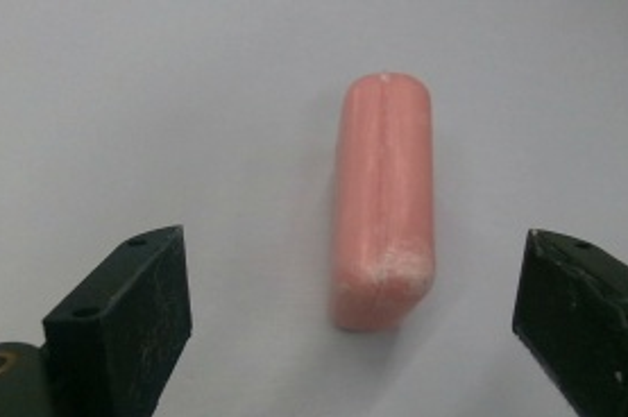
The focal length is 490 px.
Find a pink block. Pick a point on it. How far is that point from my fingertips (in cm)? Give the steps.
Where the fingertips would meet: at (343, 250), depth: about 10.8 cm
Pink block: at (382, 200), depth: about 14.3 cm
Ahead = object depth - fingertip depth = 14.3 - 10.8 = 3.5 cm
Right of the fingertips: about 1.3 cm
Down from the fingertips: about -1.6 cm
Distance = sqrt(ahead^2 + right^2 + down^2) = sqrt(3.5^2 + 1.3^2 + (-1.6)^2) = 4.1 cm
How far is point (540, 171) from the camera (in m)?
0.210
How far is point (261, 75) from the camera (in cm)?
22.3
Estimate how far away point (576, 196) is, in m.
0.206
